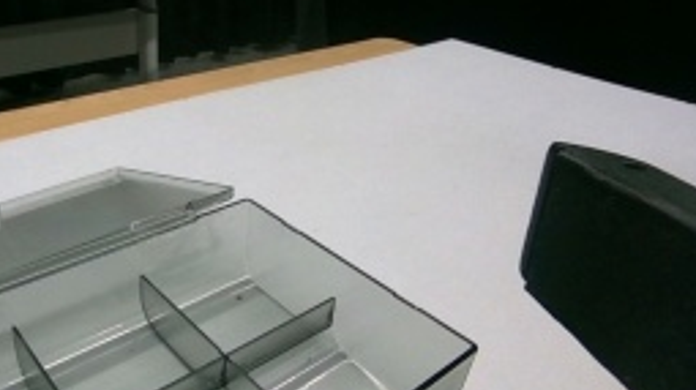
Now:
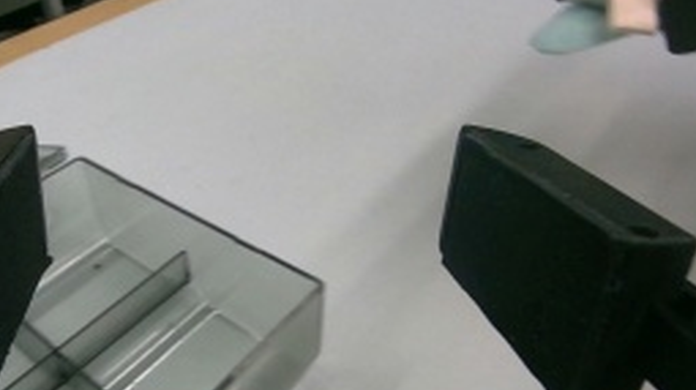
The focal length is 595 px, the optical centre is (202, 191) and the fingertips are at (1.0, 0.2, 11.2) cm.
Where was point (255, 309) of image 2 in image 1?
[393, 362]
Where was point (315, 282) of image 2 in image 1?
[469, 343]
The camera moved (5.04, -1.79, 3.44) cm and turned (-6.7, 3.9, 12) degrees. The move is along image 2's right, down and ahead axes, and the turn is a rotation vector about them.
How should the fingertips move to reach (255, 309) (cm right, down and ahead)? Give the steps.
Match in image 1: (393, 362)
Lens distortion: small
Corrected for the turn = (393, 362) rotated by (6.7, -3.9, -12) degrees = (369, 250)
Shift in x = 369 - 255 = 114 px
Pixels from centre = 369 - 202 = 167 px
Depth = (focal length · move right - pixels from centre · move ahead) / shift = (595 · 5.04 - 167 · 3.44) / 114 = (2998.8 - 574.48) / 114 = 2424.32 / 114 = 21.3 cm
Right of the camera = (x - centre x) · depth / focal length = (255 - 202) · 21.3 / 595 = 1.9 cm
Down from the camera = (y - centre y) · depth / focal length = (309 - 191) · 21.3 / 595 = 4.2 cm
From the fingertips = (right, down, depth) - fingertips = (1.9, 4.2, 21.3) - (1.0, 0.2, 11.2) = (0.9, 4.0, 10.1) cm
Between the fingers? no
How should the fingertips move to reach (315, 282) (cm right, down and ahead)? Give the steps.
Match in image 1: (469, 343)
Lens distortion: small
Corrected for the turn = (469, 343) rotated by (6.7, -3.9, -12) degrees = (435, 216)
Shift in x = 435 - 315 = 120 px
Pixels from centre = 435 - 202 = 233 px
Depth = (focal length · move right - pixels from centre · move ahead) / shift = (595 · 5.04 - 233 · 3.44) / 120 = (2998.8 - 801.52) / 120 = 2197.28 / 120 = 18.3 cm
Right of the camera = (x - centre x) · depth / focal length = (315 - 202) · 18.3 / 595 = 3.5 cm
Down from the camera = (y - centre y) · depth / focal length = (282 - 191) · 18.3 / 595 = 2.8 cm
From the fingertips = (right, down, depth) - fingertips = (3.5, 2.8, 18.3) - (1.0, 0.2, 11.2) = (2.5, 2.6, 7.1) cm
Between the fingers? no
